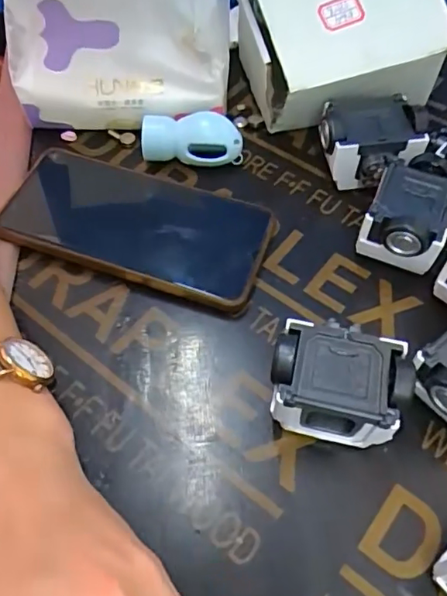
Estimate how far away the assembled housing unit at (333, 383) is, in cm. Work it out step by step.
Edges: (271, 381), (414, 381)
Real size: about 6.9 cm
Apparent size = 414 - 271 = 143 px
Focal length: about 530 px
Depth = focal length * real size / apparent size = 530 * 6.9 / 143 = 25.6 cm
